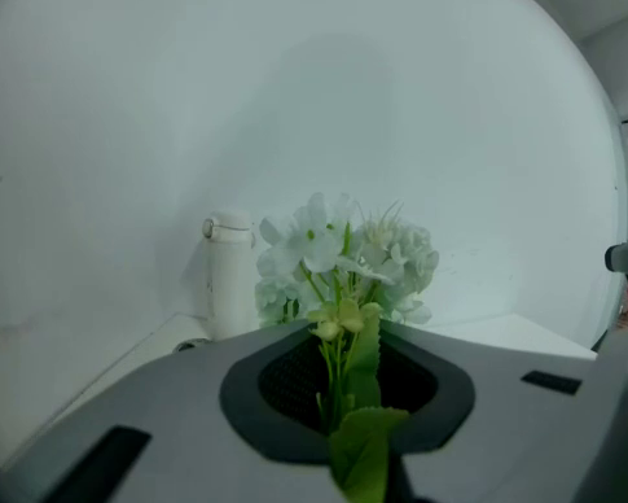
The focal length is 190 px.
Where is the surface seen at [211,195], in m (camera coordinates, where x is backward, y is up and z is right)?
(-0.316, 0.093, -0.180)

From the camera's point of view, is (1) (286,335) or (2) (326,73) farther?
(2) (326,73)

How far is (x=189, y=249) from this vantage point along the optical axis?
33.0 cm

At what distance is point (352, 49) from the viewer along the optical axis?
10.29 inches

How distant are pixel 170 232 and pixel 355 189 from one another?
33.7 cm

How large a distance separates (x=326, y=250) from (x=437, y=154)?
0.360 m

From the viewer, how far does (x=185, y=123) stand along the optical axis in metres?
0.284

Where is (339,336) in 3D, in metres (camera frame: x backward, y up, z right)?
(-0.092, -0.042, 0.012)

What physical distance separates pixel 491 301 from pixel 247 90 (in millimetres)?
704

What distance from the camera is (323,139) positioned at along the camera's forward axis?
11.83 inches

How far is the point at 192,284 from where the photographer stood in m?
0.340

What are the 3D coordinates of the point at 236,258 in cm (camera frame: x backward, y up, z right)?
(-28.9, -1.2, -11.6)

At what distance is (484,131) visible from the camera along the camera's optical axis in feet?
0.951

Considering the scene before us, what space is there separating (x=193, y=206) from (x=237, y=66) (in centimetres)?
27.7

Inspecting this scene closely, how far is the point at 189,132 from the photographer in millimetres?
293

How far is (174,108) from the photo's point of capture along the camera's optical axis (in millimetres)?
247

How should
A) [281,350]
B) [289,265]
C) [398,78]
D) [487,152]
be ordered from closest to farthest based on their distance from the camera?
[281,350] < [289,265] < [398,78] < [487,152]

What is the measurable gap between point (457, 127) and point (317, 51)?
0.329 metres

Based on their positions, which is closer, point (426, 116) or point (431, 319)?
point (426, 116)

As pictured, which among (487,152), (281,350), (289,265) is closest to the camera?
(281,350)

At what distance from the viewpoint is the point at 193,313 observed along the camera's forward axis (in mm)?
350

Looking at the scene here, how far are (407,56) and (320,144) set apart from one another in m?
0.291

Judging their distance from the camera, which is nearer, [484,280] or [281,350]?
[281,350]
